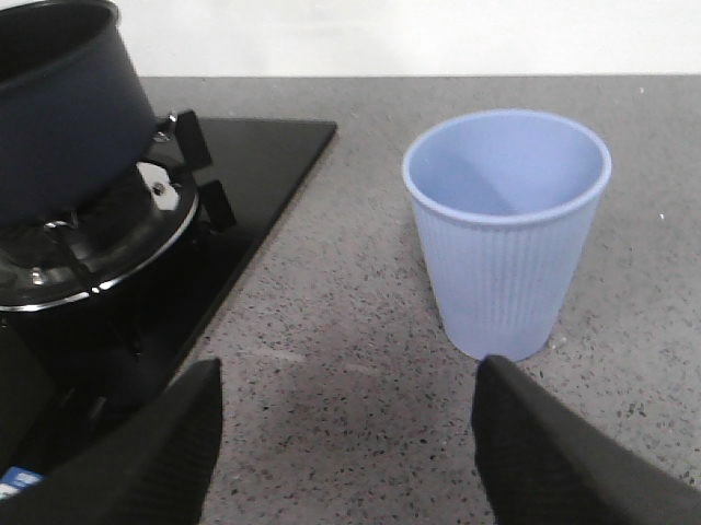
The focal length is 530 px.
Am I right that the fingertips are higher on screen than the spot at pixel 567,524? Yes.
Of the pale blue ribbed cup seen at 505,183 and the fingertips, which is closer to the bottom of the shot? The fingertips are nearer the bottom of the shot than the pale blue ribbed cup seen at 505,183.
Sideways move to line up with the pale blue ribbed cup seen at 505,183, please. 7.7 cm right.
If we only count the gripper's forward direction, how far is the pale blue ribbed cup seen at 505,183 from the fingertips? Around 16.4 cm forward.
